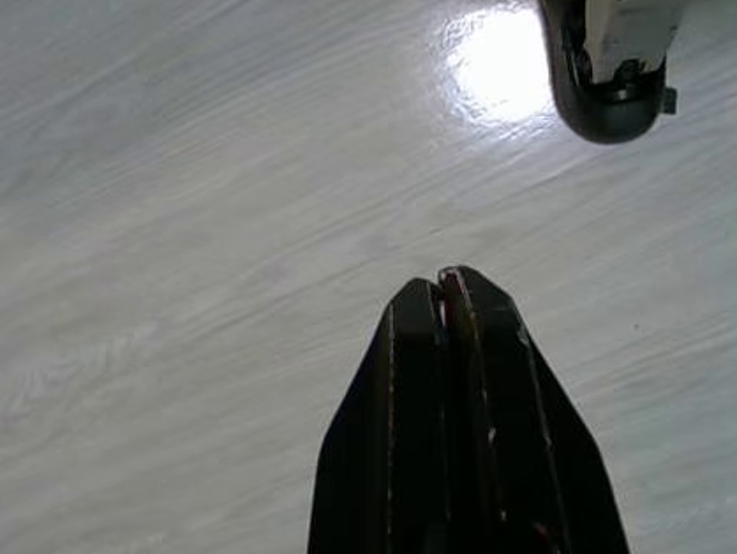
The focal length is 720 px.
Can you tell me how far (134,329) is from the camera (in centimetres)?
53.7

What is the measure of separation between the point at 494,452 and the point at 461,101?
39.6 cm

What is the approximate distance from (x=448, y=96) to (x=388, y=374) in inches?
15.20

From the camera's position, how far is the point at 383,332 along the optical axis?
87 millimetres

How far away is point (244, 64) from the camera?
0.439 metres

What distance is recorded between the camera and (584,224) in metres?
0.472

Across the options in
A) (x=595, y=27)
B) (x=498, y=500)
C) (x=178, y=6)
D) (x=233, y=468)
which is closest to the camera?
(x=498, y=500)

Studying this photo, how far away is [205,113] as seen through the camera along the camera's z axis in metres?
0.455

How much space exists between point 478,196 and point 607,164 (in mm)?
85

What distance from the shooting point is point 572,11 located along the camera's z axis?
1.222 feet

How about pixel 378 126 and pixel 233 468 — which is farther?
pixel 233 468

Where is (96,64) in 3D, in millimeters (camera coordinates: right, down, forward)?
(-171, -133, 443)

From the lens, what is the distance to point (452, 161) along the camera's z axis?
0.461m

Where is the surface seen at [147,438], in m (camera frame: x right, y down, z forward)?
(-0.177, 0.128, 0.586)

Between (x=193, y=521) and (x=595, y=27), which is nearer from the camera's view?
(x=595, y=27)

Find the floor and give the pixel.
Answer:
(90, 156)

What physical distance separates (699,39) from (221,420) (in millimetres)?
434

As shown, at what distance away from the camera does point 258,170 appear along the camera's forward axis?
0.471 metres
